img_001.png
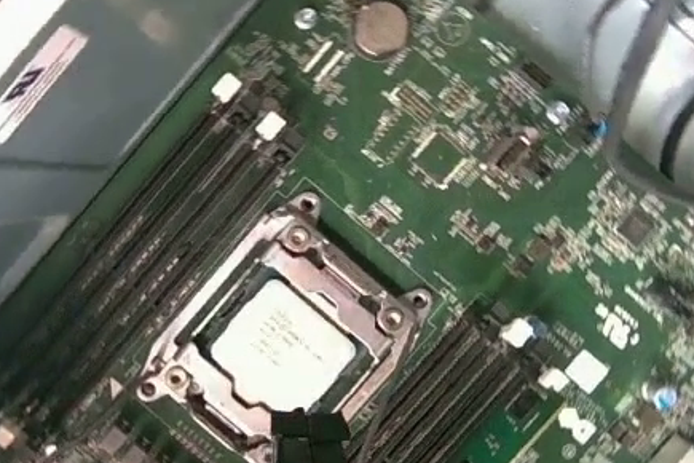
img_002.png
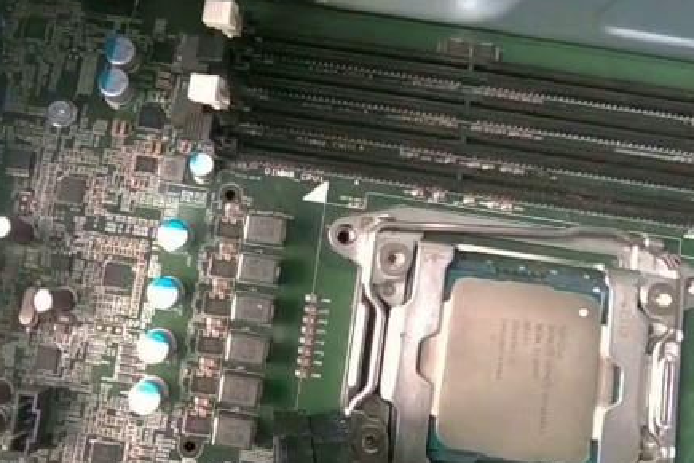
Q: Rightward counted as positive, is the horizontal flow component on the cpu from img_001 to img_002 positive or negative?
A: positive
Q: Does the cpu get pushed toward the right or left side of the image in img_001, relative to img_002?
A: left
